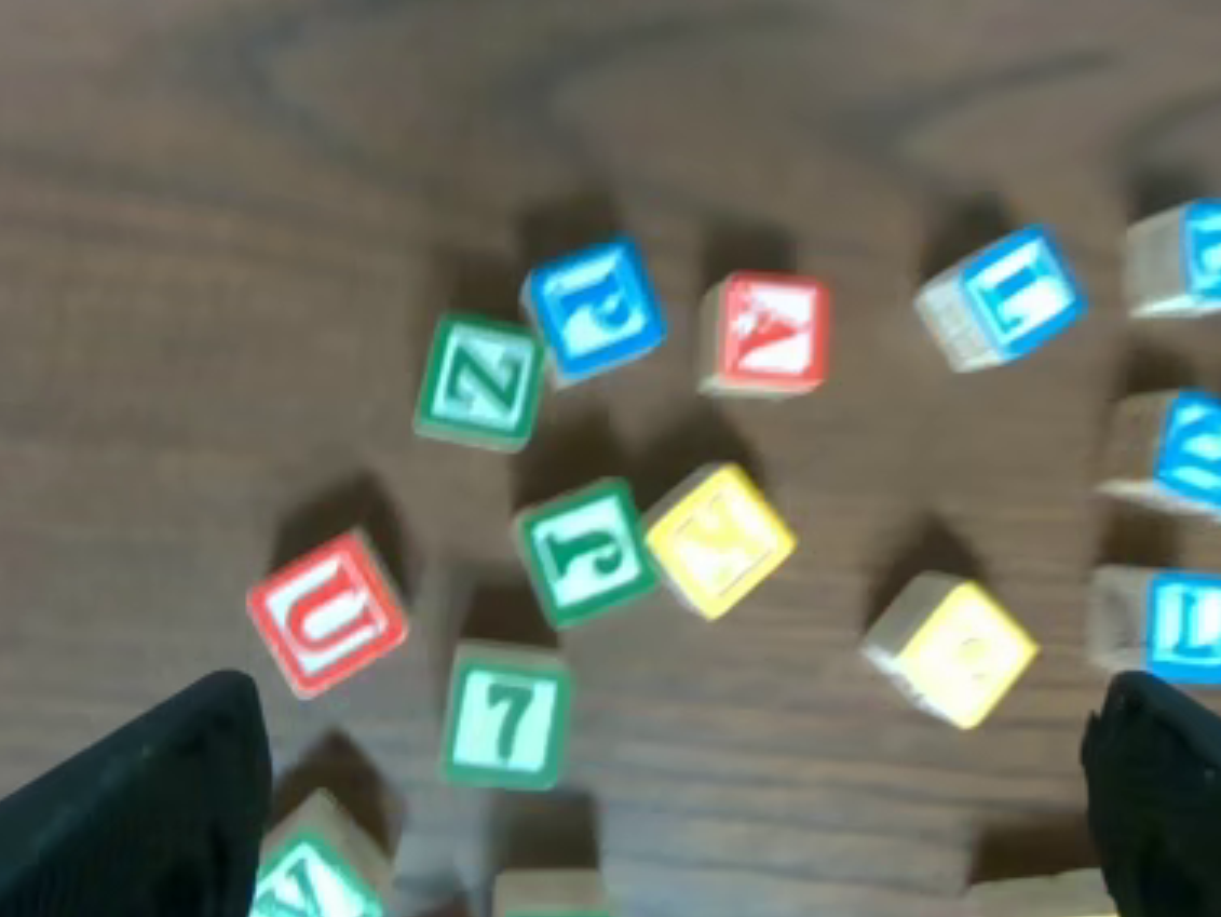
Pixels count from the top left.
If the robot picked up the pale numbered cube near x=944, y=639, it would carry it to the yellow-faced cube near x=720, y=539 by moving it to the left in the frame.
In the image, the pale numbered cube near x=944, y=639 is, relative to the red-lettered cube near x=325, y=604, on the right.
